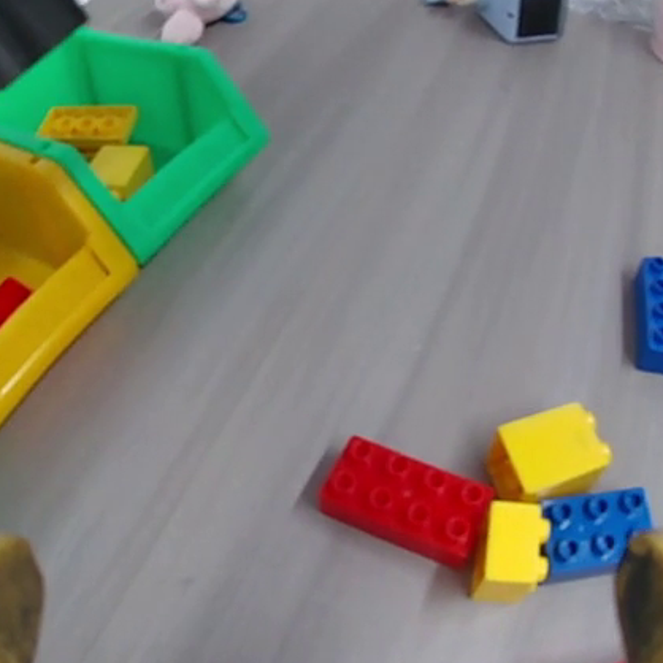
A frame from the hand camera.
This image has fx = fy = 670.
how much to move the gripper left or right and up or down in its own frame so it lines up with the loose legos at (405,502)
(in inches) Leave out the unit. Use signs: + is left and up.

[-1.3, -4.4]

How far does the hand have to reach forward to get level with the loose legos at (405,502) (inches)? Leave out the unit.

4.6

